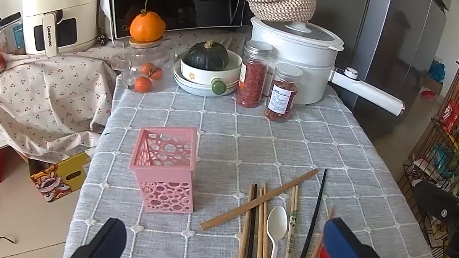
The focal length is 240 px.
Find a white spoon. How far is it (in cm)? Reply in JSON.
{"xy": [277, 220], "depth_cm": 32.7}
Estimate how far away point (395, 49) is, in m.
0.563
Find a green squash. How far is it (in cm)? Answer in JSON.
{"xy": [207, 56], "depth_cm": 50.4}
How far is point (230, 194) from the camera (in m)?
0.361
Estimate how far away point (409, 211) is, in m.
0.346
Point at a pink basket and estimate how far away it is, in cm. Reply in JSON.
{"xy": [160, 183], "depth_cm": 27.9}
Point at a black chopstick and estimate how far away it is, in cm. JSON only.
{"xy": [309, 235], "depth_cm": 31.0}
